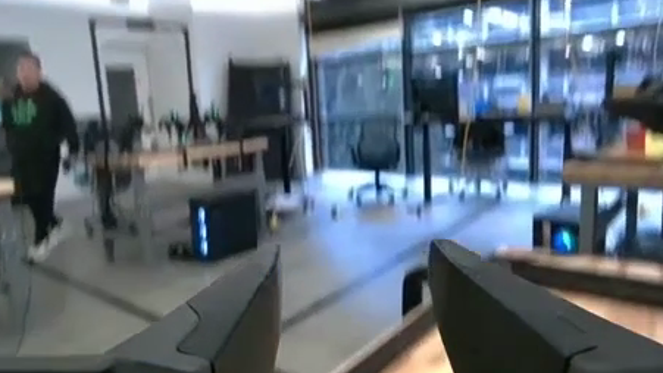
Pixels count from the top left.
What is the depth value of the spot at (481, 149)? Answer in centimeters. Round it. ~482 cm
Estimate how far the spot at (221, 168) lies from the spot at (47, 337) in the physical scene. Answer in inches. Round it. ~69 in
